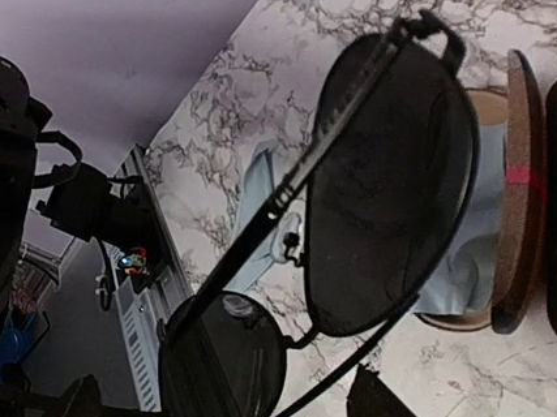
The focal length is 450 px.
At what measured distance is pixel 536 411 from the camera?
0.202 meters

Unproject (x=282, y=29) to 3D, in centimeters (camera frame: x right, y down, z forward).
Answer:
(0.9, -23.5, 56.2)

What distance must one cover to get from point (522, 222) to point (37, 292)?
35.21 inches

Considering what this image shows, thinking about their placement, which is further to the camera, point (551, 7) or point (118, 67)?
point (118, 67)

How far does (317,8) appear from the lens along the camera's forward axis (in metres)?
0.522

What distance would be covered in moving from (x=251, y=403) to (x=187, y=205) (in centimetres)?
45.7

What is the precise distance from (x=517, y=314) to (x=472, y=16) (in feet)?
0.873

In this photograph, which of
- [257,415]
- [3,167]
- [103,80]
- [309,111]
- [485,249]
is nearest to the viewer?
[257,415]

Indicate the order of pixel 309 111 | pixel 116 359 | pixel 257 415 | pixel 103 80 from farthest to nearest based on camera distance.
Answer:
pixel 103 80, pixel 116 359, pixel 309 111, pixel 257 415

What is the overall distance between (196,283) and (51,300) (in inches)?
17.71

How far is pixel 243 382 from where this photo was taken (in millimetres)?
103

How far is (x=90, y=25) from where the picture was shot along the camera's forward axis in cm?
61.6

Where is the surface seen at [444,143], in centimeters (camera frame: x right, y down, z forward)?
(2.5, -0.9, 6.5)

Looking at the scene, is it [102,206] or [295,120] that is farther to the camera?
[102,206]

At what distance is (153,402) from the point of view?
428 mm

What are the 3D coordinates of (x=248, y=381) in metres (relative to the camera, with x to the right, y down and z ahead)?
(-0.006, 0.041, 0.102)

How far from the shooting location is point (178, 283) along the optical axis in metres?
0.486

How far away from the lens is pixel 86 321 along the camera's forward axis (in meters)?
0.608

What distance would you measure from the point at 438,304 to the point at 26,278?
956 millimetres

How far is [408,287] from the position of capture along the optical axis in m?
0.070

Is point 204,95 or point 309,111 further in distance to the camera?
point 204,95

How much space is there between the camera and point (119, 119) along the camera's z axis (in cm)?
71.4

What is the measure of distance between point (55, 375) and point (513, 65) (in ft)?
2.313
